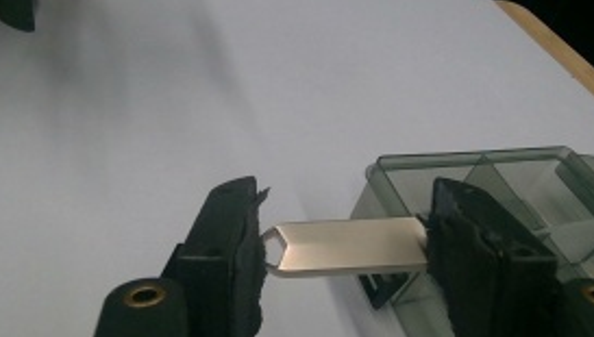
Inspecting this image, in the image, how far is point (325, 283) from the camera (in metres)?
0.205

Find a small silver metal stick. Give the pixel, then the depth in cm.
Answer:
(347,248), 9.0 cm

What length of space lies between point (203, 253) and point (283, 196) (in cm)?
16.4

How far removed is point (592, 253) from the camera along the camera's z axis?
241mm

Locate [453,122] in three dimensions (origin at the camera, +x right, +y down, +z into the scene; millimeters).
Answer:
(109, -32, 327)

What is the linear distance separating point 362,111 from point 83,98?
164mm

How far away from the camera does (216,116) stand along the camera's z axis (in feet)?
0.874

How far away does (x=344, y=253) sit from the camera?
0.292 feet

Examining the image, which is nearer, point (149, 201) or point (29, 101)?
point (149, 201)

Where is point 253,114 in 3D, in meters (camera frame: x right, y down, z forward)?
(-0.025, -0.031, 0.276)

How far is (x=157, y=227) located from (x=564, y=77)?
0.395m

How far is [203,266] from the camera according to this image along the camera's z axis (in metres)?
0.070

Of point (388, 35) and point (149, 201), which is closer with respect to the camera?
point (149, 201)

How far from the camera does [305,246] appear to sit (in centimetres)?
8.9

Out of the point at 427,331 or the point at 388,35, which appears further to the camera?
the point at 388,35

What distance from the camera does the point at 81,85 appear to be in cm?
25.4

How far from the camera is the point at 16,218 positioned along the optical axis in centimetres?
19.0
